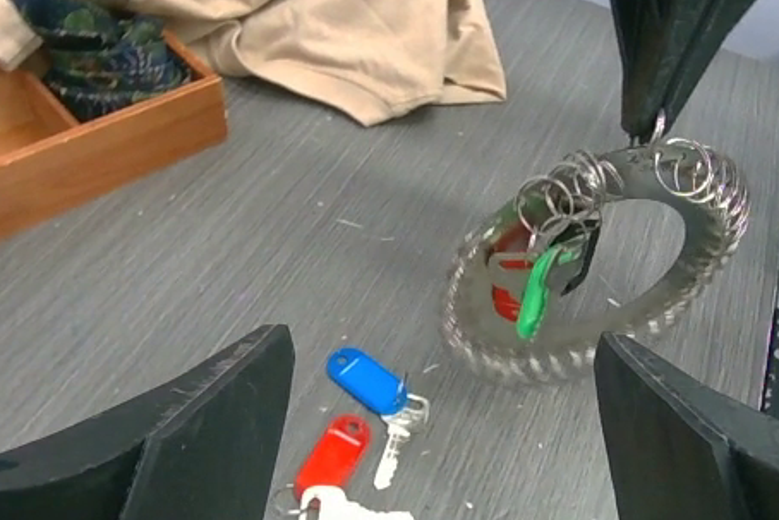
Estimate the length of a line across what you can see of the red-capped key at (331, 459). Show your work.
Real span ≈ 2.2 cm
Edges: (313, 448), (350, 472)
Span in the image = √((350 - 313)² + (472 - 448)²) = 44 px
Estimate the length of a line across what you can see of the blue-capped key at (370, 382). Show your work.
Real span ≈ 4.8 cm
Edges: (330, 355), (402, 405)
Span in the image = √((402 - 330)² + (405 - 355)²) = 88 px
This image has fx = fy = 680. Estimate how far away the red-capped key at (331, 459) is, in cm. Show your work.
Depth = focal length × real span / span in the image = 680 × 2.2 / 44 = 34.0 cm
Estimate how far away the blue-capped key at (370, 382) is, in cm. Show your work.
Depth = focal length × real span / span in the image = 680 × 4.8 / 88 = 37.1 cm
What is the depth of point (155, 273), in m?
0.38
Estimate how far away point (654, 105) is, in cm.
23.7
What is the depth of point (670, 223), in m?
0.47
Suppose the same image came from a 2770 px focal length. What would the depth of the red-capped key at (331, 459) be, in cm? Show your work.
Depth = focal length × real span / span in the image = 2770 × 2.2 / 44 = 138.5 cm
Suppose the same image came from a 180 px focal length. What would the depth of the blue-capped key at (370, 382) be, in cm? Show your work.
Depth = focal length × real span / span in the image = 180 × 4.8 / 88 = 9.8 cm
